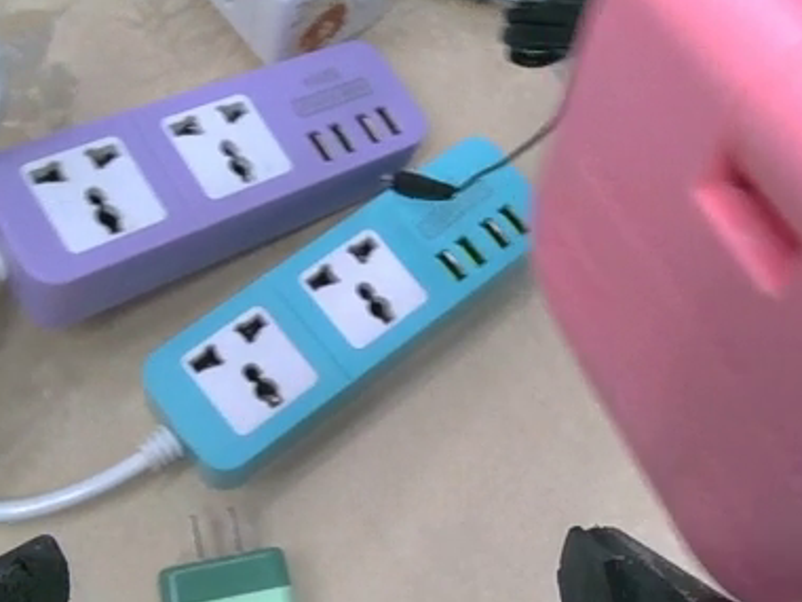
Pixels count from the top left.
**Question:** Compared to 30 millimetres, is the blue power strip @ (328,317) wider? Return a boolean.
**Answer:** True

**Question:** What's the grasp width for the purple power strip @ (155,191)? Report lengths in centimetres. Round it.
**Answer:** About 6 centimetres.

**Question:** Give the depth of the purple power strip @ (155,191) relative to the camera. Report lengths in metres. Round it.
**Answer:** About 0.29 metres.

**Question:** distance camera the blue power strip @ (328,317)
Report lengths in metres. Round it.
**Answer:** About 0.31 metres.

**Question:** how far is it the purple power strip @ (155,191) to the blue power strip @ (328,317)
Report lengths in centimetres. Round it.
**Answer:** About 7 centimetres.

